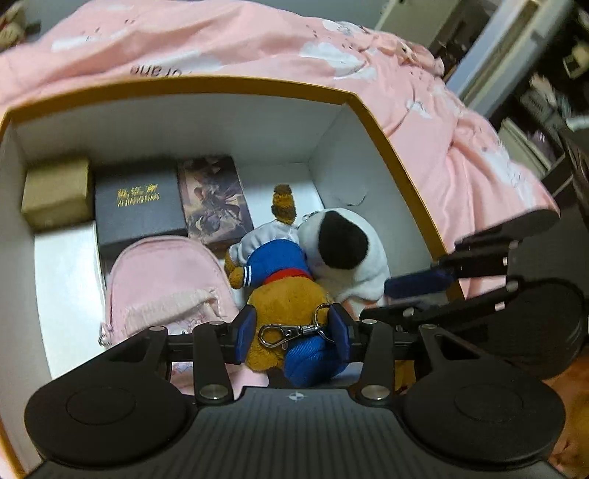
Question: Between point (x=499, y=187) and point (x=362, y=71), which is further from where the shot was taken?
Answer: point (x=362, y=71)

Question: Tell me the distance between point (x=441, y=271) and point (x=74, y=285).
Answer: 0.264 meters

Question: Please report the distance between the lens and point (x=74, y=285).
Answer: 0.149 meters

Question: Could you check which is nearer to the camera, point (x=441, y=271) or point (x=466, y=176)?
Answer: point (x=441, y=271)

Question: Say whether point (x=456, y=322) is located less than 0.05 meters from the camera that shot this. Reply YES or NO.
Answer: NO

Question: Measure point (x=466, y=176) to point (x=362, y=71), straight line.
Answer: 0.411 meters

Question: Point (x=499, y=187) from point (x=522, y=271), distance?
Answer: 0.261 meters

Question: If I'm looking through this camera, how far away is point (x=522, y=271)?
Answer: 0.105 meters

